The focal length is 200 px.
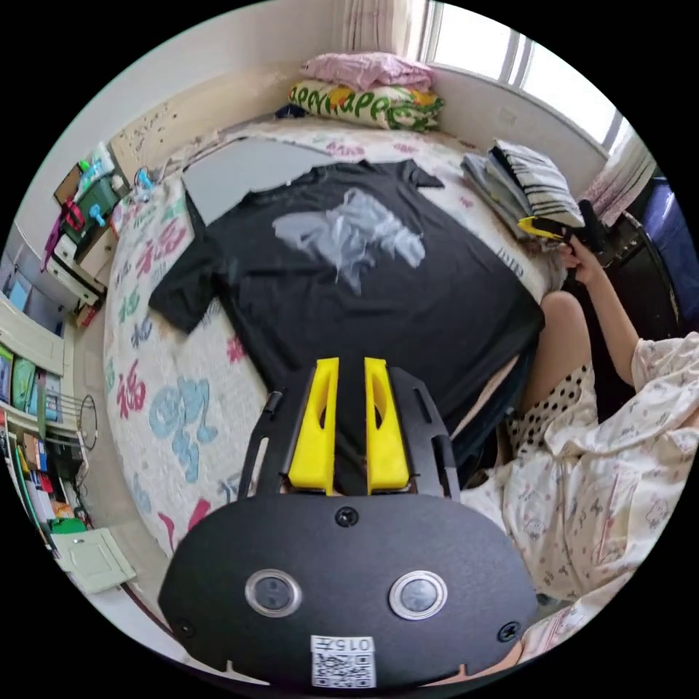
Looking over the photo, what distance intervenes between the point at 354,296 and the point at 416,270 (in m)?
0.099

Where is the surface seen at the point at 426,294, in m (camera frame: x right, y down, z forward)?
(0.096, -0.083, 0.253)

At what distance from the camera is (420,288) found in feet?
0.842

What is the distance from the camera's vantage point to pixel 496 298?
0.252 m

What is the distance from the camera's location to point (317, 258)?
26.9 cm

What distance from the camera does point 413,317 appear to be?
0.244m

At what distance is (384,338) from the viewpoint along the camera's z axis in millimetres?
239

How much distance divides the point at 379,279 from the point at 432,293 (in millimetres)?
74

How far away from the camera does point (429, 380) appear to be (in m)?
0.231

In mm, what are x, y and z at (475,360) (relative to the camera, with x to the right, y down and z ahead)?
(151, 3, 229)

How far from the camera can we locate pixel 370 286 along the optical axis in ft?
0.845

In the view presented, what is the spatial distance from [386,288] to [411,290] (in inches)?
1.30

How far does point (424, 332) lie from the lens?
24.2cm

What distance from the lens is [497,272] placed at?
0.268 metres

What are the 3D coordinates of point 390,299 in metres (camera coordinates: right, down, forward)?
(0.047, -0.073, 0.251)
